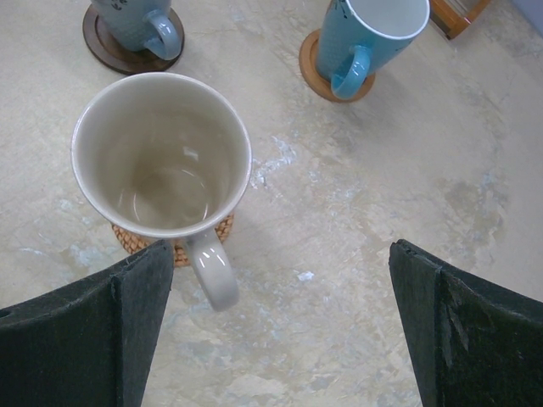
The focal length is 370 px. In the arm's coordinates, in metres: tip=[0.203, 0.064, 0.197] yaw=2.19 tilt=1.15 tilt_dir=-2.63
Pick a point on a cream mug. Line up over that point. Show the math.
Cream mug: pixel (162, 143)
Spot straight below the gripper: (230, 277)
Error right in the image ≈ -0.061 m
Error up in the image ≈ 0.087 m
Image right, in the arm's axes = (cos(yaw), sin(yaw)) = (cos(2.19), sin(2.19)) = (-0.580, 0.814)
Image up, in the arm's axes = (-sin(yaw), cos(yaw)) = (-0.814, -0.580)
Move = error right × image right + error up × image up = -0.061 × (-0.580, 0.814) + 0.087 × (-0.814, -0.580) = (-0.035, -0.100) m
New position = tip + move = (0.203, 0.064) + (-0.035, -0.100) = (0.168, -0.036) m
Length of the move = √((-0.035)² + (-0.100)²) = 0.106 m
Lined up already (within 0.02 m)? 0.106 ≥ 0.02, so no
